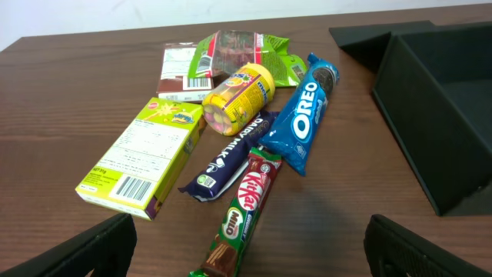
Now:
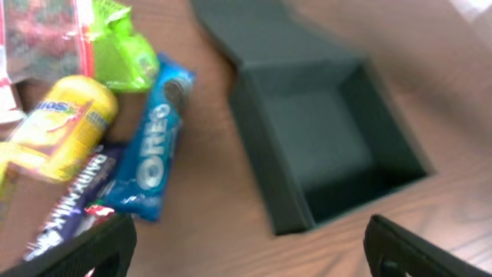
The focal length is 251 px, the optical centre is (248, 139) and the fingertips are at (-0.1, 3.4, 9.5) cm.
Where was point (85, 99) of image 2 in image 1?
[256, 73]
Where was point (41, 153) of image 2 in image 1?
[224, 100]
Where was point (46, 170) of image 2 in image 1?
[224, 111]
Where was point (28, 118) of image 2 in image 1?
[220, 84]
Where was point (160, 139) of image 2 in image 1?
[308, 104]
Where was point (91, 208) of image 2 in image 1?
[250, 154]
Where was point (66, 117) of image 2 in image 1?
[242, 81]
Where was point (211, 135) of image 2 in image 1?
[355, 121]
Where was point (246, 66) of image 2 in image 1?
[393, 35]
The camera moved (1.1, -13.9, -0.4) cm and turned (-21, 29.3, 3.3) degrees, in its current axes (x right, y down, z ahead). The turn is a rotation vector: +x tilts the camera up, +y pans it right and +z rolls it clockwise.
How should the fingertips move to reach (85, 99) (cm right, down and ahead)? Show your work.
Match in image 1: (256, 73)
Lens distortion: small
With the camera's turn undone = (256, 73) rotated by (21, -29.3, -3.3) degrees = (93, -60)
Shift in y = -60 - 99 = -159 px
Pixels from centre = -60 - 139 = -199 px
Depth = (focal length · move down - pixels from centre · move ahead) / shift = (251 · (-13.9) - (-199) · (-0.4)) / (-159) = (-3488.9 - 79.6) / (-159) = -3568.5 / (-159) = 22.4 cm
Right of the camera ≈ -14.7 cm
Down from the camera ≈ -3.6 cm
From the fingertips = (right, down, depth) - fingertips = (-14.7, -3.6, 22.4) - (-0.1, 3.4, 9.5) = (-14.6, -7.0, 12.9) cm
Between the fingers? no
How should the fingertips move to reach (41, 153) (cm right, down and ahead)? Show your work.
Match in image 1: (224, 100)
Lens distortion: small
With the camera's turn undone = (224, 100) rotated by (21, -29.3, -3.3) degrees = (47, -24)
Shift in y = -24 - 153 = -177 px
Pixels from centre = -24 - 139 = -163 px
Depth = (focal length · move down - pixels from centre · move ahead) / shift = (251 · (-13.9) - (-163) · (-0.4)) / (-177) = (-3488.9 - 65.2) / (-177) = -3554.1 / (-177) = 20.1 cm
Right of the camera ≈ -16.8 cm
Down from the camera ≈ 1.2 cm
From the fingertips = (right, down, depth) - fingertips = (-16.8, 1.2, 20.1) - (-0.1, 3.4, 9.5) = (-16.7, -2.2, 10.6) cm
Between the fingers? no
